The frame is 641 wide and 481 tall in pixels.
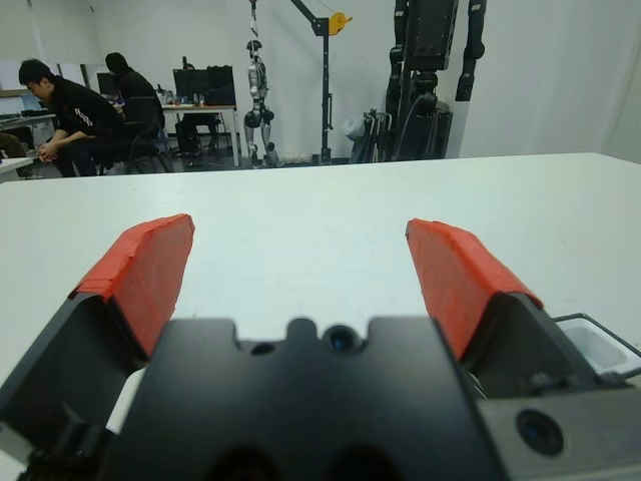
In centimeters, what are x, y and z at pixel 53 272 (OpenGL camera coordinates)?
(-24.1, -1.9, -29.1)

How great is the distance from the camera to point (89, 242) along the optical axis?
35.3 cm

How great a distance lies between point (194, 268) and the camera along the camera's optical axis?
0.299 m

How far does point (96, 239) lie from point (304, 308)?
277mm

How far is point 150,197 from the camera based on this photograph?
0.502 metres

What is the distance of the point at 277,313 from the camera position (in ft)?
0.778

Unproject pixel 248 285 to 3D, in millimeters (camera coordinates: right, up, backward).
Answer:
(-47, -30, -272)

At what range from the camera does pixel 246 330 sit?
22.0 cm

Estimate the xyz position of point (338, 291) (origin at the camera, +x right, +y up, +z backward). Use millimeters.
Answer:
(32, -34, -266)

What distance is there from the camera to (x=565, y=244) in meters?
0.346

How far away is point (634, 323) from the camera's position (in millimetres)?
226

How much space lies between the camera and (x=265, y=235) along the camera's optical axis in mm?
368

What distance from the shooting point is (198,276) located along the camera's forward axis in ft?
0.940
